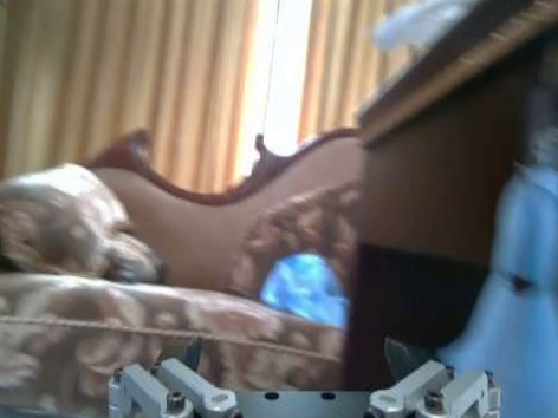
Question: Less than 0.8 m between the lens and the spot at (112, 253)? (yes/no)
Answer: no

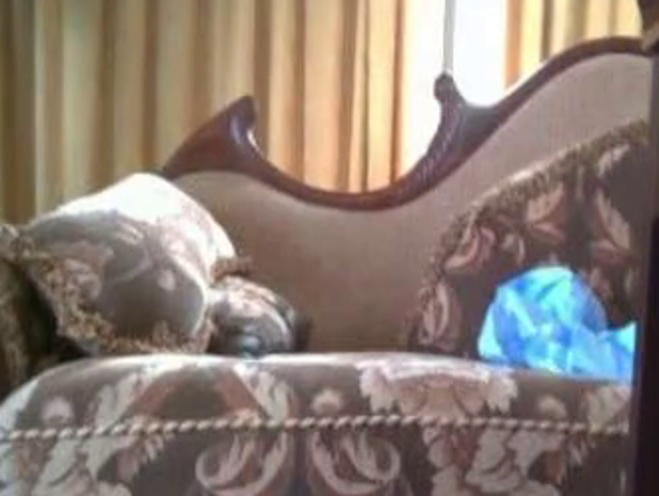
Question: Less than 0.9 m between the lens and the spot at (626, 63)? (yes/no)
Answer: no

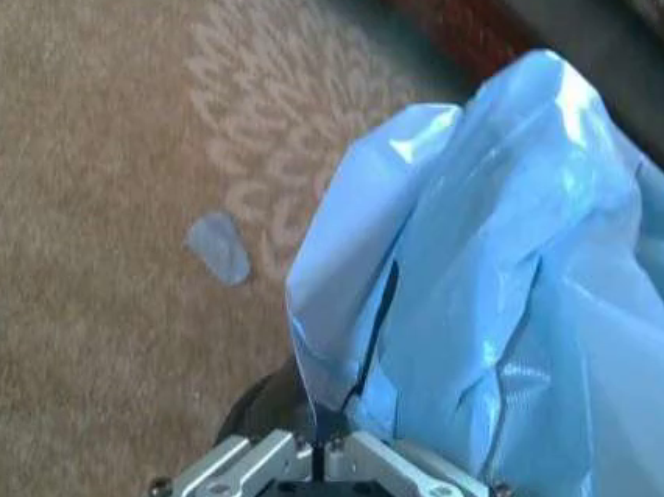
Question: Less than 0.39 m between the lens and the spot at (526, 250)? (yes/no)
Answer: yes

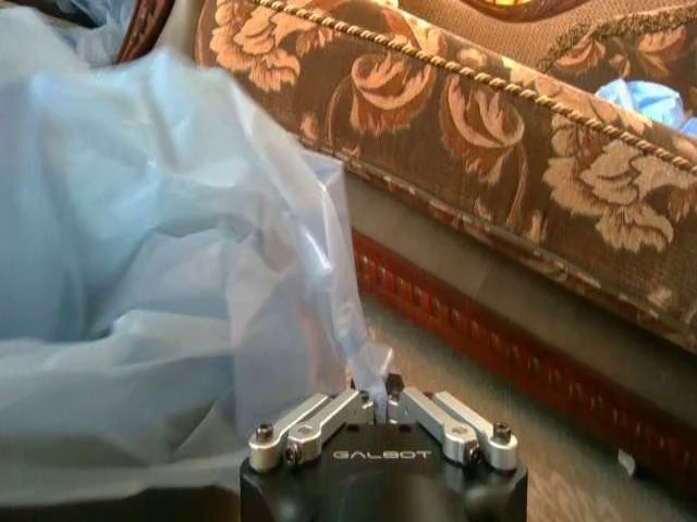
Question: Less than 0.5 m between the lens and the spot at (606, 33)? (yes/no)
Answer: no

